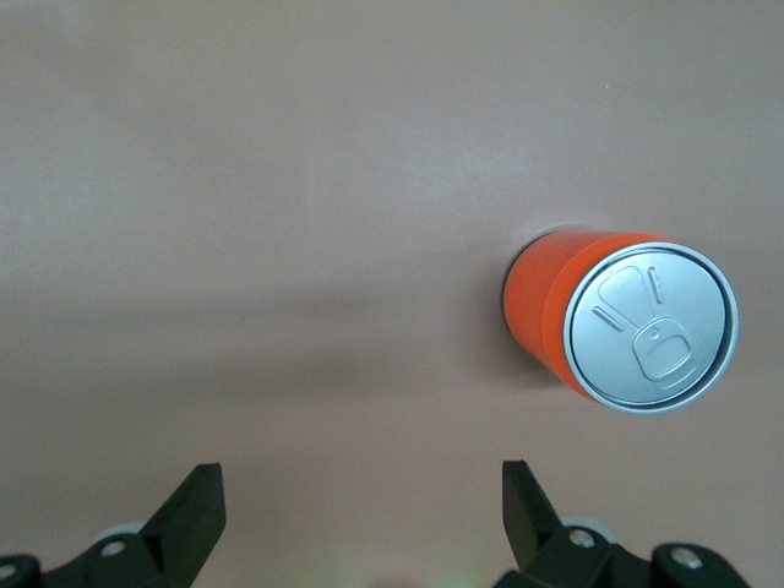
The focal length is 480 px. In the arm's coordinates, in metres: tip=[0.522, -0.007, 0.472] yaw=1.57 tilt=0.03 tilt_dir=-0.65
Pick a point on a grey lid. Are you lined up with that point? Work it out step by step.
Grey lid: pixel (652, 315)
Spot straight below the gripper: (389, 291)
Offset right in the image ≈ 0.247 m
Offset up in the image ≈ 0.000 m
Image right, in the arm's axes = (cos(yaw), sin(yaw)) = (cos(1.57), sin(1.57)) = (0.001, 1.000)
Image up, in the arm's axes = (-sin(yaw), cos(yaw)) = (-1.000, 0.001)
Move = offset right × image right + offset up × image up = 0.247 × (0.001, 1.000) + 0.000 × (-1.000, 0.001) = (0.000, 0.247) m
New position = tip + move = (0.522, -0.007) + (0.000, 0.247) = (0.522, 0.240) m
Length of the move = √(0.000² + 0.247²) = 0.247 m
Lined up (within 0.02 m)? 0.247 ≥ 0.02, so no
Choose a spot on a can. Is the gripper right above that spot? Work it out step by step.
Can: pixel (627, 315)
Spot straight below the gripper: (389, 291)
Offset right in the image ≈ 0.225 m
Offset up in the image ≈ 0.000 m
Image right, in the arm's axes = (cos(yaw), sin(yaw)) = (cos(1.57), sin(1.57)) = (0.001, 1.000)
Image up, in the arm's axes = (-sin(yaw), cos(yaw)) = (-1.000, 0.001)
Move = offset right × image right + offset up × image up = 0.225 × (0.001, 1.000) + 0.000 × (-1.000, 0.001) = (0.000, 0.225) m
New position = tip + move = (0.522, -0.007) + (0.000, 0.225) = (0.522, 0.218) m
Length of the move = √(0.000² + 0.225²) = 0.225 m
Lined up (within 0.02 m)? 0.225 ≥ 0.02, so no
